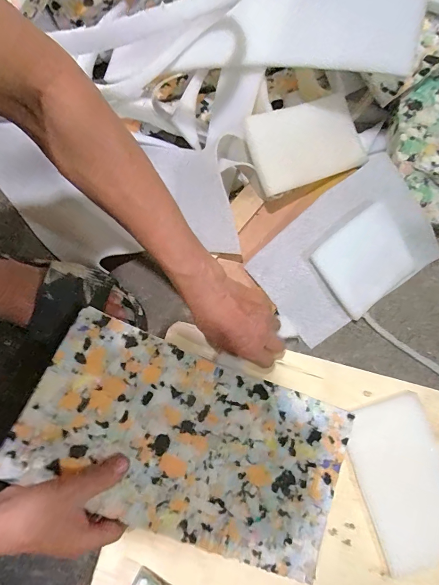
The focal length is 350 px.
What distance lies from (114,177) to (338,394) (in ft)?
1.23

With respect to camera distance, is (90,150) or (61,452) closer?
(90,150)

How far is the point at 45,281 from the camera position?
16.87 inches

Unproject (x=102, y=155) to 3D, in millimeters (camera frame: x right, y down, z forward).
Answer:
(-96, -112, 288)

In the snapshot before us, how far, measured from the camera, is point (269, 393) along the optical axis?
0.42 m

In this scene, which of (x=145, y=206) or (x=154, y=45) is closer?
(x=145, y=206)

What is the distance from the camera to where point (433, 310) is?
50.5cm

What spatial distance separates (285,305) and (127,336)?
215mm

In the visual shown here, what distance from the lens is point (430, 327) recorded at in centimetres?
49.8

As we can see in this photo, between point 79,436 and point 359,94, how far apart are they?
0.59m

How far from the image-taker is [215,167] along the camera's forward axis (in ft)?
1.51

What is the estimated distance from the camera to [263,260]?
1.585ft

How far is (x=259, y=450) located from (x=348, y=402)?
0.464 ft

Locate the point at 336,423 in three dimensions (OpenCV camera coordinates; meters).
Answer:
(0.139, 0.155, 0.415)

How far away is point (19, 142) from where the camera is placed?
0.51 meters

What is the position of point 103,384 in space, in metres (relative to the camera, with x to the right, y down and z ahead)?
(-0.130, 0.103, 0.392)

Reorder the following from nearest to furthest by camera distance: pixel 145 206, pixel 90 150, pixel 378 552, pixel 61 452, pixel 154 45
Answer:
pixel 90 150 < pixel 145 206 < pixel 61 452 < pixel 378 552 < pixel 154 45

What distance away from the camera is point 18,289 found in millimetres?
420

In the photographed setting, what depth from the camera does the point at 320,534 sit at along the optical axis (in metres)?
0.39

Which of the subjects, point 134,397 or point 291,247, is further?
point 291,247

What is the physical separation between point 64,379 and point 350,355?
367 millimetres

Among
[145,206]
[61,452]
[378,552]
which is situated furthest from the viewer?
[378,552]

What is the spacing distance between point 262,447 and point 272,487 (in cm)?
4.3
